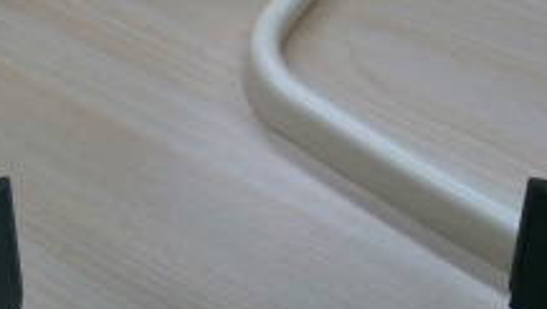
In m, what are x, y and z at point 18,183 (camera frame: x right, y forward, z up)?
(-0.075, 0.154, -0.009)

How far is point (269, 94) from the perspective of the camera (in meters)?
0.16

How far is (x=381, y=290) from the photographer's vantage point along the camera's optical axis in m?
0.14

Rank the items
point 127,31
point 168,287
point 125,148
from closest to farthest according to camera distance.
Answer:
point 168,287 → point 125,148 → point 127,31

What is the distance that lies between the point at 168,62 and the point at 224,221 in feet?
0.20

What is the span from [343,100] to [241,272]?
0.215 ft

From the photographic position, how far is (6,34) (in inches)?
7.27

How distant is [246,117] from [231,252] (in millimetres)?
45

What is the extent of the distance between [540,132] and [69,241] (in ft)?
0.47

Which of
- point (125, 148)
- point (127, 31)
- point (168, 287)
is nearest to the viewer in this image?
point (168, 287)

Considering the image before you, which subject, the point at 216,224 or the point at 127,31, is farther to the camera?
the point at 127,31

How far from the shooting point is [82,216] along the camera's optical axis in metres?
0.15

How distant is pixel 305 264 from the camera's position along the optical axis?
0.15m

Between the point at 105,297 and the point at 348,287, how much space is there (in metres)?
0.06

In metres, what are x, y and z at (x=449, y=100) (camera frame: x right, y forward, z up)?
(0.055, 0.180, 0.017)

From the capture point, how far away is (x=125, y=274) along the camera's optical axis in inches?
5.59

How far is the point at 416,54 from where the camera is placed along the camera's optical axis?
189mm

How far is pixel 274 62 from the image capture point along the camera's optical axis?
0.530ft

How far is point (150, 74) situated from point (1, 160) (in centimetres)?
5.4

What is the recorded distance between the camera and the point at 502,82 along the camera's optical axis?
185mm

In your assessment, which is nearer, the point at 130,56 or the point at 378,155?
the point at 378,155

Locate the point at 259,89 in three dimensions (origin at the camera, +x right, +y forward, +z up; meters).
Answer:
(-0.005, 0.165, 0.019)

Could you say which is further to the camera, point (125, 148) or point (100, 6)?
point (100, 6)
